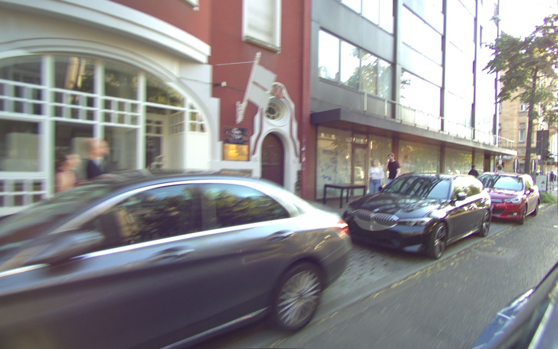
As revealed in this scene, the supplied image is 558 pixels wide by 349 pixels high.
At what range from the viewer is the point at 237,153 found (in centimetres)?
809

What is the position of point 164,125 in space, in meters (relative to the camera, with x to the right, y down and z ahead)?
(-3.12, -1.23, 8.10)

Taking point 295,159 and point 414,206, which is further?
point 295,159

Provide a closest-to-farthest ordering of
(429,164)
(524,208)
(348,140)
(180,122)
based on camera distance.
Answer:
(180,122) → (524,208) → (348,140) → (429,164)

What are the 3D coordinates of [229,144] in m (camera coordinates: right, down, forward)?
(-1.24, -0.69, 7.88)

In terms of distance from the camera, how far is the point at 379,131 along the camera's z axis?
1232 cm

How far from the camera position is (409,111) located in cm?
1494

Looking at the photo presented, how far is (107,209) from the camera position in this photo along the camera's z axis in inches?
119

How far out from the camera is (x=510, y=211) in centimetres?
852

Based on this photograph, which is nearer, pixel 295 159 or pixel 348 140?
pixel 295 159

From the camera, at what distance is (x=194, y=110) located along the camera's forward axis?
288 inches

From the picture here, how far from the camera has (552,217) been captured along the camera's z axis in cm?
986

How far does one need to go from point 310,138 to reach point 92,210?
788cm

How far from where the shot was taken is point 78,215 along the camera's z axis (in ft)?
9.45

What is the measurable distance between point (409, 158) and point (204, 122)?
1160cm

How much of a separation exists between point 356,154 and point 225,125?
6345 millimetres

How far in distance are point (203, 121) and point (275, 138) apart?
2.68 m

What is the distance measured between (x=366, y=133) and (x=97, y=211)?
1126 centimetres

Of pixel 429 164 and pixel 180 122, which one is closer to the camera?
pixel 180 122

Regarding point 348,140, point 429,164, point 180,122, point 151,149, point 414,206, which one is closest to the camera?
point 414,206

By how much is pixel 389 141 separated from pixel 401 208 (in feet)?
30.9

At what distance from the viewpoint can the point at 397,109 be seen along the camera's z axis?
13965mm

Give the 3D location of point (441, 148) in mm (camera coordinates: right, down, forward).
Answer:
(10336, -1357, 17906)
